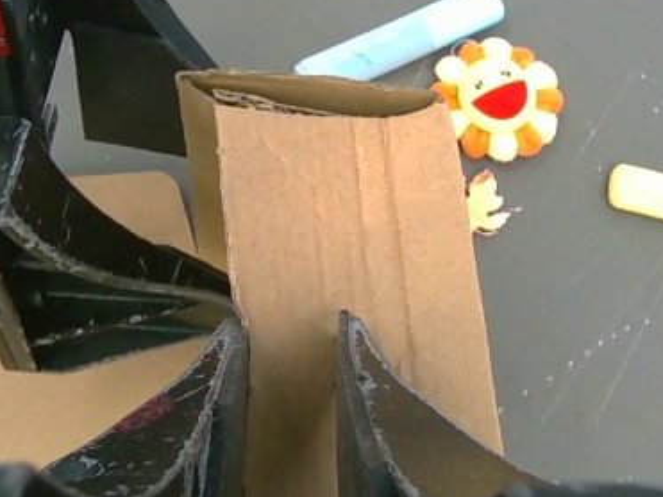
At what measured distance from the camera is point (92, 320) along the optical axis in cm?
20.4

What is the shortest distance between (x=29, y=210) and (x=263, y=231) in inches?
1.93

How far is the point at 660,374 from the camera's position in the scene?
1.153 ft

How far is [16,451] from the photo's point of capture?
293 millimetres

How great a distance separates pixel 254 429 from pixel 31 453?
9.30 inches

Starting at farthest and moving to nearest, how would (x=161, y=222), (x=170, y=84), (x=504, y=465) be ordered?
1. (x=161, y=222)
2. (x=170, y=84)
3. (x=504, y=465)

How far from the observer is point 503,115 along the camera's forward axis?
0.35m

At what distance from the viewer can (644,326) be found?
357 mm

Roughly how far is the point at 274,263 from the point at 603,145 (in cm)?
28.8

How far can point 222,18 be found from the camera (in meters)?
0.36

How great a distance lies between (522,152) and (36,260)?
0.26 metres

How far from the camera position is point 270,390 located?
0.14 metres

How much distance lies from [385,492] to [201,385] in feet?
0.15

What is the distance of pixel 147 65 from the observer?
0.22m

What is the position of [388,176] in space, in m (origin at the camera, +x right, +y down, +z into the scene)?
(0.013, -0.017, 0.164)

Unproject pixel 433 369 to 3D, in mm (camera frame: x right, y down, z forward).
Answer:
(22, 26, 152)

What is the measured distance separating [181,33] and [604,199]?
248 millimetres

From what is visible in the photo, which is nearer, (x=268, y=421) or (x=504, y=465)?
(x=504, y=465)

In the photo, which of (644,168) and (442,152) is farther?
(644,168)

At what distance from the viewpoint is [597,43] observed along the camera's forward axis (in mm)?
396

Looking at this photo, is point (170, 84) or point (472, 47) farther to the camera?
point (472, 47)

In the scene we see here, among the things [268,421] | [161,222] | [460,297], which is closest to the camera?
[268,421]

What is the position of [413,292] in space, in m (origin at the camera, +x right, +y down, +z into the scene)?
(0.018, 0.010, 0.157)
